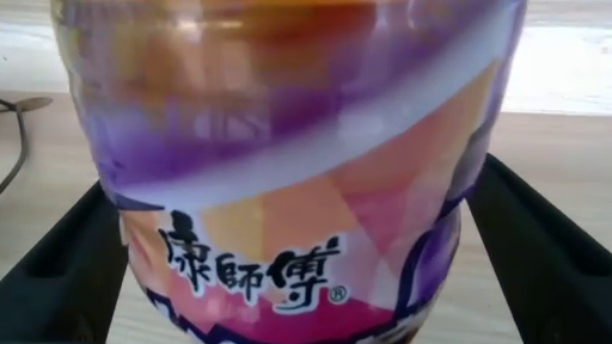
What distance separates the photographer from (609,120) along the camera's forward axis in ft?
1.37

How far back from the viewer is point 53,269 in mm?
76

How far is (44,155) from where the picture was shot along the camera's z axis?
37.1 centimetres

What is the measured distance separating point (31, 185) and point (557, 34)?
50.0 centimetres

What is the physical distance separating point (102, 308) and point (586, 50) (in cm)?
46.4

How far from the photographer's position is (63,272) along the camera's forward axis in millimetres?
75

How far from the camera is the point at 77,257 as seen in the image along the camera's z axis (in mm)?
77

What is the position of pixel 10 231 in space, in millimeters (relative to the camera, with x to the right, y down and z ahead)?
(-217, 43, 273)

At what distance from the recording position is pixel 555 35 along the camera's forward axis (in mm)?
392

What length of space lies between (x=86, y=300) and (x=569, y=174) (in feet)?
1.19

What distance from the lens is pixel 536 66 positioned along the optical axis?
1.338 ft

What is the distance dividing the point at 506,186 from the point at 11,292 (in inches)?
4.42

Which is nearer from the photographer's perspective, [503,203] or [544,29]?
[503,203]

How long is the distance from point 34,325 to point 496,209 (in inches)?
4.15

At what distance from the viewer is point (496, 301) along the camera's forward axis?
0.22m

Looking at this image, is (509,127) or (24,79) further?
(24,79)

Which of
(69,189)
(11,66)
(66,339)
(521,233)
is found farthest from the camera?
(11,66)

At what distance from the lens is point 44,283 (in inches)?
2.77

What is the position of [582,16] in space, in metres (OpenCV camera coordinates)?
(0.252, -0.143, 0.381)

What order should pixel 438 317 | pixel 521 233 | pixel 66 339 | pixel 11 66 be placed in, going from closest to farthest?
1. pixel 66 339
2. pixel 521 233
3. pixel 438 317
4. pixel 11 66

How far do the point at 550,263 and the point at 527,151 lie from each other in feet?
1.04

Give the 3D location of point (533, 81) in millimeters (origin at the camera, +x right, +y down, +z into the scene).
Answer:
(229, -91, 416)
